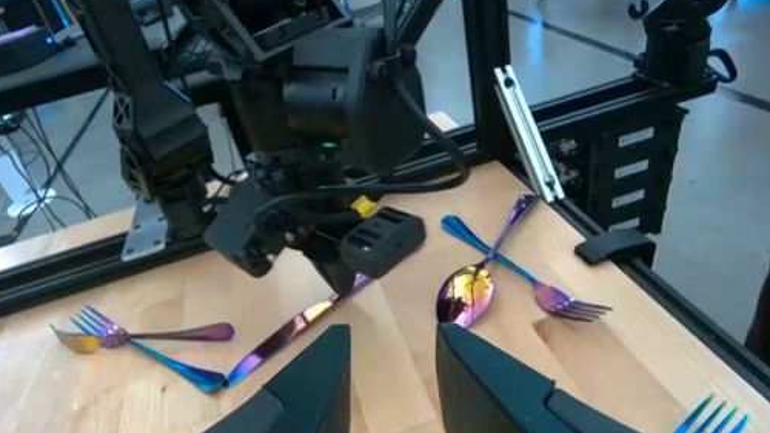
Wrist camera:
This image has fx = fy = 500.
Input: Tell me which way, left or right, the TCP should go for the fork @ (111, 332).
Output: left
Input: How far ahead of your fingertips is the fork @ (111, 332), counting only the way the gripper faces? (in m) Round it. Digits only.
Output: 0.33
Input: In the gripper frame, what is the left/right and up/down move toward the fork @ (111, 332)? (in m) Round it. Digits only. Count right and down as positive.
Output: [-0.25, 0.17]
